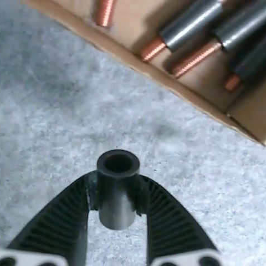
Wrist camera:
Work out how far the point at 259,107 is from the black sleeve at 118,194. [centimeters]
about 10.0 centimeters
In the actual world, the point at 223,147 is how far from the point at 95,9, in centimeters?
about 12.8 centimeters
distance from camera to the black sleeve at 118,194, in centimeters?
about 10.4 centimeters
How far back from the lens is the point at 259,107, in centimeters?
about 14.8 centimeters
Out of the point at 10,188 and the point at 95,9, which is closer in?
the point at 95,9
